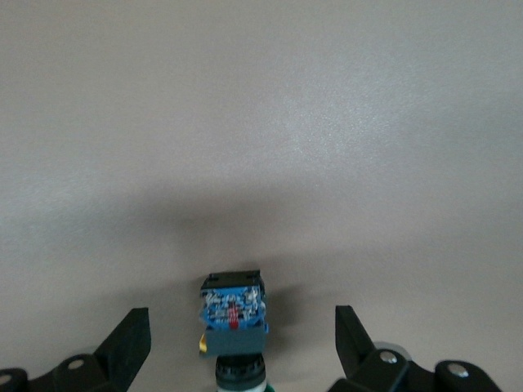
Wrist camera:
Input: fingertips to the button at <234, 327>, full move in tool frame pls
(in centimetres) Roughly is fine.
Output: 0 cm left, 1 cm down and 1 cm forward to get there.
